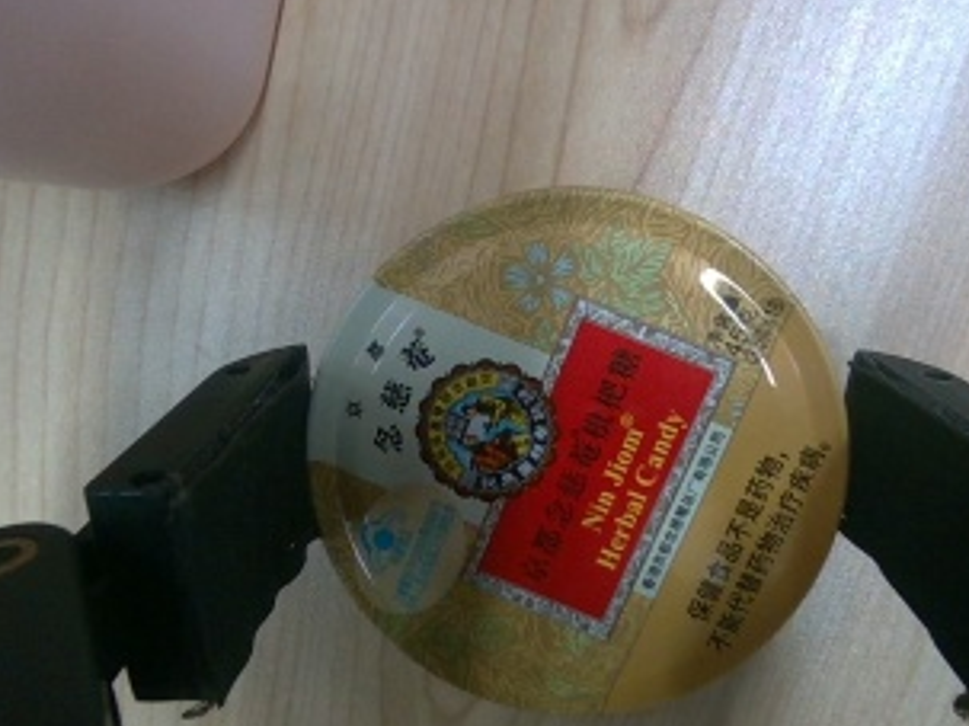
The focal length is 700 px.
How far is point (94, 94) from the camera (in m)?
0.076
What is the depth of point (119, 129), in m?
0.085
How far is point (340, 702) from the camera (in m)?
0.124
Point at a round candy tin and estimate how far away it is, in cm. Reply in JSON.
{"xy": [580, 417], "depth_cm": 7.7}
